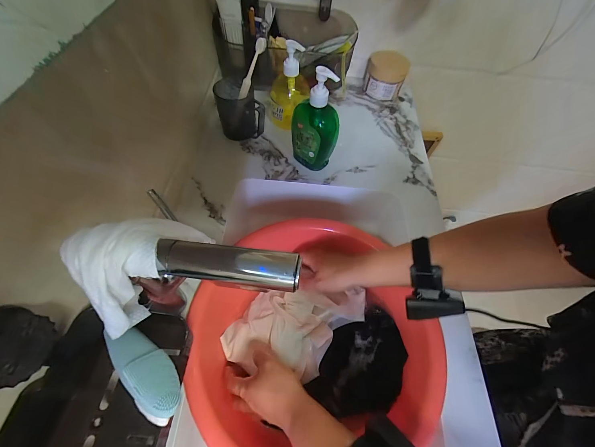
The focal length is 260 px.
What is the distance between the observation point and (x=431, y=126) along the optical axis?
81.4 centimetres

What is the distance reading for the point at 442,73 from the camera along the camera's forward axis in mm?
682

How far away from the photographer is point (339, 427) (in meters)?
0.266

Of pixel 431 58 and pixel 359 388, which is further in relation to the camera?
pixel 431 58

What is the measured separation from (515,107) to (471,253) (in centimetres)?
73.5

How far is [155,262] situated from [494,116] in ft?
3.210

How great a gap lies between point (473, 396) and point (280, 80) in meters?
0.676

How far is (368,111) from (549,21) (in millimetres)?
412

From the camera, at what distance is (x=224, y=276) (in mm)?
209

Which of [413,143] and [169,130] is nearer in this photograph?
[169,130]

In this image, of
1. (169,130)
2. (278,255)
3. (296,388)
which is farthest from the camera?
(169,130)

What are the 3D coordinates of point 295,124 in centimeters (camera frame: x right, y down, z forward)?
(-0.3, -18.3, 48.6)

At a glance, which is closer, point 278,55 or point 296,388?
point 296,388

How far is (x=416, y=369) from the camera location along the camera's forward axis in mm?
388

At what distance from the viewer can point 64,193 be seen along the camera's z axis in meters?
0.599

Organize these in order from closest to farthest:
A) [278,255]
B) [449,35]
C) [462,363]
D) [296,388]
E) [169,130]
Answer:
1. [278,255]
2. [296,388]
3. [462,363]
4. [169,130]
5. [449,35]

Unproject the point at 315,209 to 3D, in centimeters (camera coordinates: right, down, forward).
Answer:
(3.9, -3.0, 57.5)

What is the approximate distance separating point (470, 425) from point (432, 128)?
2.496ft

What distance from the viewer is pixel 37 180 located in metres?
0.565

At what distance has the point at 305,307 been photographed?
456mm

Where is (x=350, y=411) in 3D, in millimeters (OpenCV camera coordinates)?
(79, 278, 389)

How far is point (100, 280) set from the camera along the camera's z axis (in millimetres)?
207

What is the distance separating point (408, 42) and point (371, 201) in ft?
1.417
